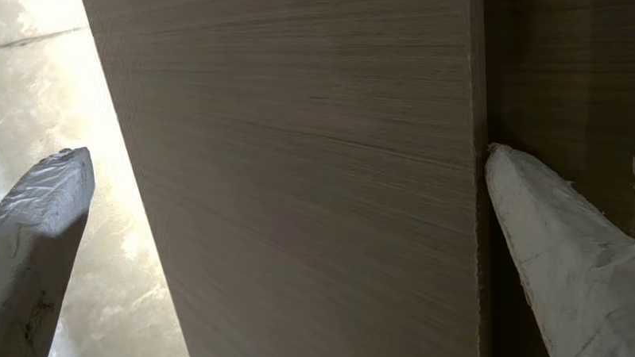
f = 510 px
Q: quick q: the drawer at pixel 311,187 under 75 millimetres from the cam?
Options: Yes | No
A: No
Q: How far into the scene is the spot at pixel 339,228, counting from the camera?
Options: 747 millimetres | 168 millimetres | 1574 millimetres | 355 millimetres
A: 168 millimetres
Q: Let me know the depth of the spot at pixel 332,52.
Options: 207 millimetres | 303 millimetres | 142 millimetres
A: 142 millimetres
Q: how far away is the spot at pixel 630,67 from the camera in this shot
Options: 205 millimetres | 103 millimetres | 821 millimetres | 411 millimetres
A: 103 millimetres
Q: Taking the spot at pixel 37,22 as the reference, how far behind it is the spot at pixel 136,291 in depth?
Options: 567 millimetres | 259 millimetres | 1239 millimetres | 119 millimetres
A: 119 millimetres
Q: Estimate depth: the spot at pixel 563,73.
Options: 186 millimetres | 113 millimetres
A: 113 millimetres
